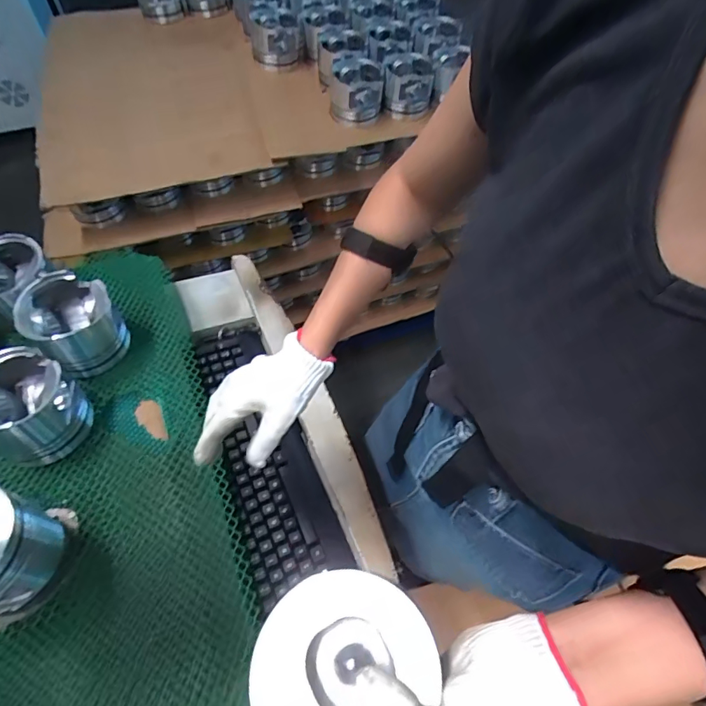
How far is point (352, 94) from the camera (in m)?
0.99
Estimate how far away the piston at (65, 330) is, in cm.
63.1
